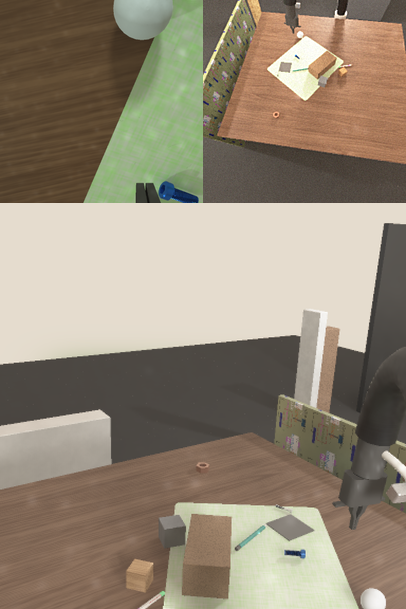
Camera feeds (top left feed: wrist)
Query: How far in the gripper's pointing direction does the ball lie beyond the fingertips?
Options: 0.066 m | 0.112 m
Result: 0.066 m
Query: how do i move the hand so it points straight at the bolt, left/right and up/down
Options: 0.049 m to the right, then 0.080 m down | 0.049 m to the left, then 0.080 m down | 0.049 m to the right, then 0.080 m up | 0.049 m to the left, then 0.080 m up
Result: 0.049 m to the right, then 0.080 m down
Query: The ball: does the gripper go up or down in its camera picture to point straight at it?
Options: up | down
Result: up
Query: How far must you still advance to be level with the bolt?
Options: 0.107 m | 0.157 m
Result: 0.107 m
